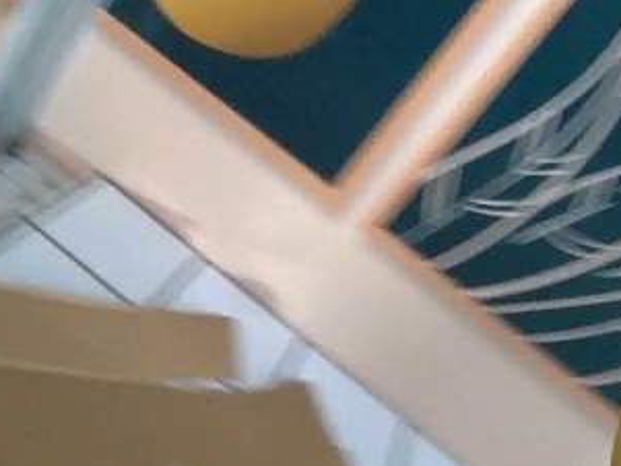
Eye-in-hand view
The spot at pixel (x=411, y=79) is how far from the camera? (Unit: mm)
542 mm
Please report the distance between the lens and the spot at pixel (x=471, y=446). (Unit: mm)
632 mm
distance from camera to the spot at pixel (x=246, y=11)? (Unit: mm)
555 mm
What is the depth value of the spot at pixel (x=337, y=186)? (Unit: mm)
585 mm
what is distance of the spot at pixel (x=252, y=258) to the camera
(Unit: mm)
625 mm
